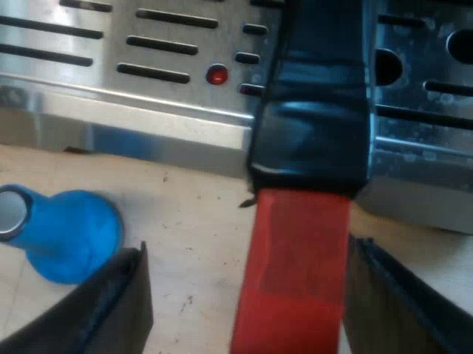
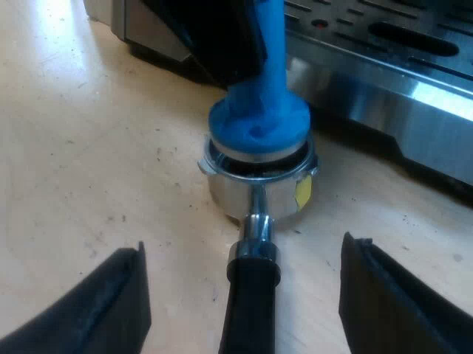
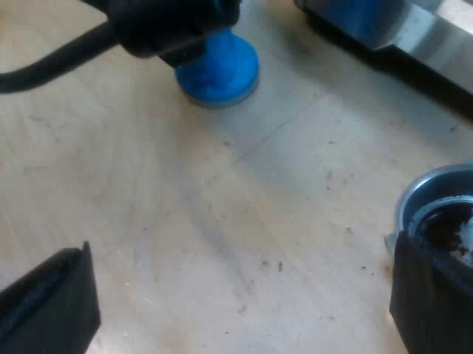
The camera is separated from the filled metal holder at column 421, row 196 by 18.1 centimetres.
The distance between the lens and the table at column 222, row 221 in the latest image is 22.4 centimetres.
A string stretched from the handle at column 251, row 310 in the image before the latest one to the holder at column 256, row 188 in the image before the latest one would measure 6.0 centimetres.
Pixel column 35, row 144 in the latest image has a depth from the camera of 26.5 centimetres.
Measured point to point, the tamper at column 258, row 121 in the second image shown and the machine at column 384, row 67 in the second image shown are 9.4 centimetres apart.
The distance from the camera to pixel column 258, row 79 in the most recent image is 27.0 centimetres.
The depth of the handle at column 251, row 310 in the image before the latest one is 18.8 centimetres.
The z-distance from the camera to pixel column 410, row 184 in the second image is 27.1 centimetres.
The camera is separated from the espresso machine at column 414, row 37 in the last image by 22.6 centimetres.
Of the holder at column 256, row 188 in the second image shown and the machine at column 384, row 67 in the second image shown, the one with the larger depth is the machine.
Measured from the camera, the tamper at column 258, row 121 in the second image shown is 20.8 centimetres away.
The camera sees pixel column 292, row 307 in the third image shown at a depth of 19.8 centimetres.
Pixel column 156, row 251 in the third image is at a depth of 22.0 centimetres.
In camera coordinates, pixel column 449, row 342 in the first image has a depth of 6.9 centimetres.
